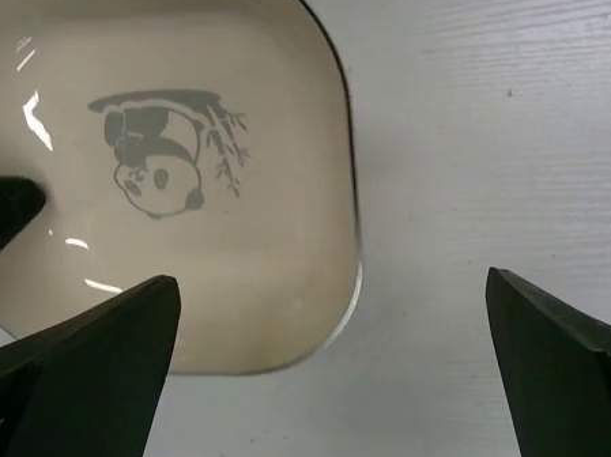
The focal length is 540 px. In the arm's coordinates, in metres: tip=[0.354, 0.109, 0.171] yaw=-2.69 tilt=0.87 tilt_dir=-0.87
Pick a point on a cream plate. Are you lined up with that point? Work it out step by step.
Cream plate: pixel (146, 142)
Going straight down, the gripper lands at: (421, 240)
Gap right in the picture ~ -0.080 m
Gap up in the picture ~ 0.046 m
Picture right, in the arm's axes = (cos(yaw), sin(yaw)) = (cos(-2.69), sin(-2.69)) = (-0.900, -0.436)
Picture up, in the arm's axes = (-sin(yaw), cos(yaw)) = (0.436, -0.900)
Move = gap right * picture right + gap up * picture up = -0.080 * (-0.900, -0.436) + 0.046 * (0.436, -0.900) = (0.092, -0.007) m
New position = tip + move = (0.354, 0.109) + (0.092, -0.007) = (0.446, 0.102) m
Distance to move = sqrt(0.092**2 + (-0.007)**2) = 0.092 m
Lined up (within 0.02 m)? 0.092 >= 0.02, so no
